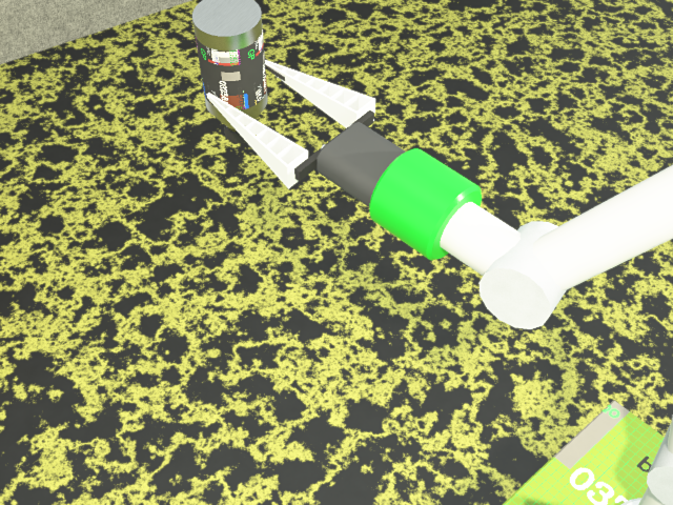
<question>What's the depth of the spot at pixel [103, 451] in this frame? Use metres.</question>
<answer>It's about 1.98 metres away.</answer>
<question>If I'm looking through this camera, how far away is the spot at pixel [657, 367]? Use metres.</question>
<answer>Roughly 2.20 metres from the viewpoint.</answer>
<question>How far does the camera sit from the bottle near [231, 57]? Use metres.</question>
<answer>Close to 0.72 metres.</answer>
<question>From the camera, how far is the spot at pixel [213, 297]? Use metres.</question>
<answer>The spot at pixel [213, 297] sits about 2.33 metres away.</answer>
